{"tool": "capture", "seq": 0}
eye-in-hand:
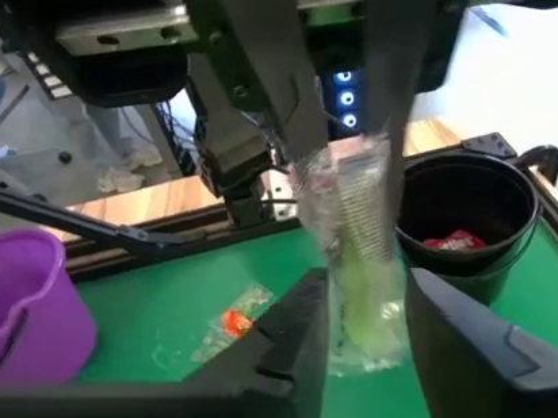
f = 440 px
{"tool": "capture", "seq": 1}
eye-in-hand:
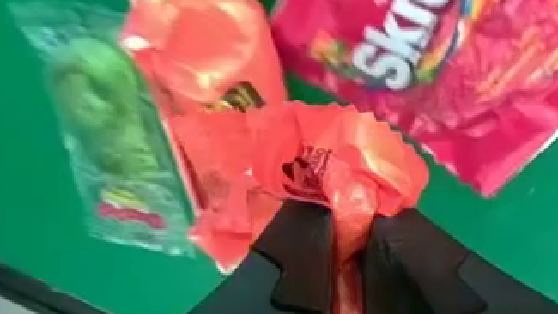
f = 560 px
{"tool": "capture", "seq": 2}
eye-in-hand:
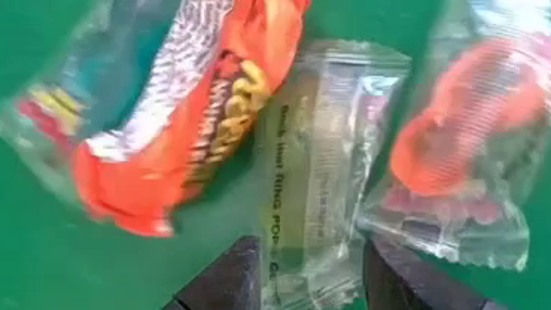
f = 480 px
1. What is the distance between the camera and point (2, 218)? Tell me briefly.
14.6cm or so.
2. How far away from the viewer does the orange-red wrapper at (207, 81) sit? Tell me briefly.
That's 11.7cm.
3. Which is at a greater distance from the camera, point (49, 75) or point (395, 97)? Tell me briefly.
Point (49, 75) is further away.
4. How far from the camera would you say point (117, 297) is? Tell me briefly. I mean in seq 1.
It's roughly 22.7cm from the lens.
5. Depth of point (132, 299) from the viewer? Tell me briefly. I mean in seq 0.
Depth: 59.0cm.
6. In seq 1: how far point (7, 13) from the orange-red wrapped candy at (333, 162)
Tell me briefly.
The distance is about 11.8cm.
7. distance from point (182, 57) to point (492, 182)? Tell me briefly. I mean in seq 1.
approx 8.2cm
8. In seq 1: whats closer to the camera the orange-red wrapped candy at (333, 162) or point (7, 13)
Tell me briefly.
The orange-red wrapped candy at (333, 162), it seems.
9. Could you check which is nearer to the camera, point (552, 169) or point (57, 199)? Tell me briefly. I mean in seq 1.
Closer: point (552, 169)
